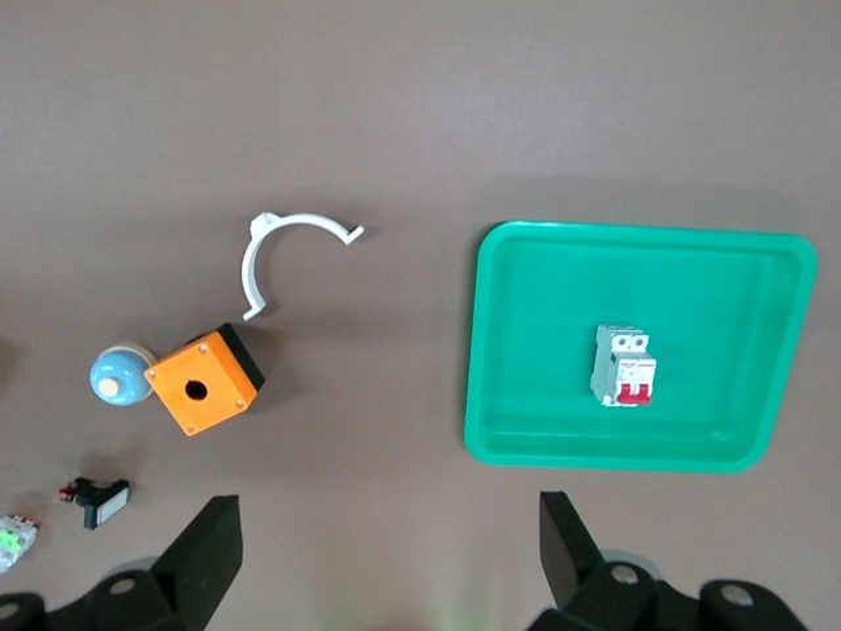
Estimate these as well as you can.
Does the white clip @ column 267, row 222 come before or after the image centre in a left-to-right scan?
before

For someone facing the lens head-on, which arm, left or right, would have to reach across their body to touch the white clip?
left

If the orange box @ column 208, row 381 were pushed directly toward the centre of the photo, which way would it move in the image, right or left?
right

